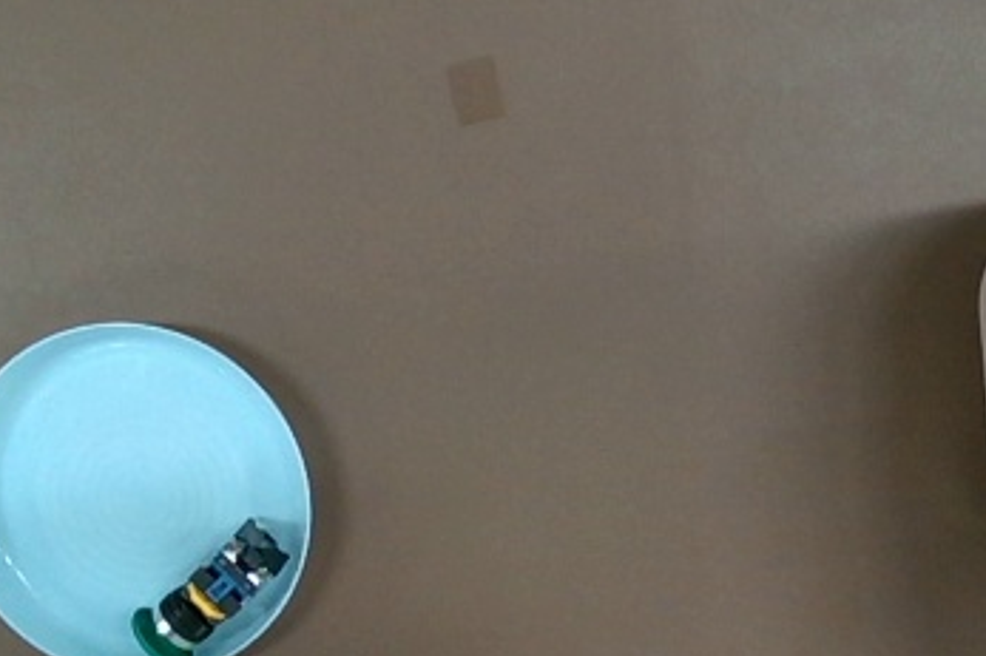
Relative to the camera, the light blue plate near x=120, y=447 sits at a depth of 56.7 cm.
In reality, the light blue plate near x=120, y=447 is 18.6 cm wide.
